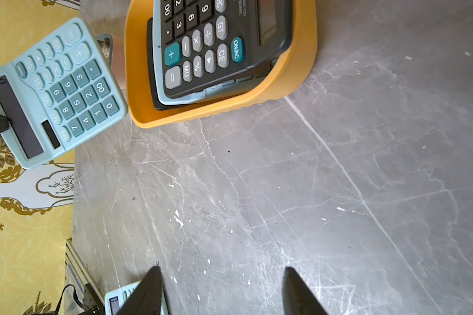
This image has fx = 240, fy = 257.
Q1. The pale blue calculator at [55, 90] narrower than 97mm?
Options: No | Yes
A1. No

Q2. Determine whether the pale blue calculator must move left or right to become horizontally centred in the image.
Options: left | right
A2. right

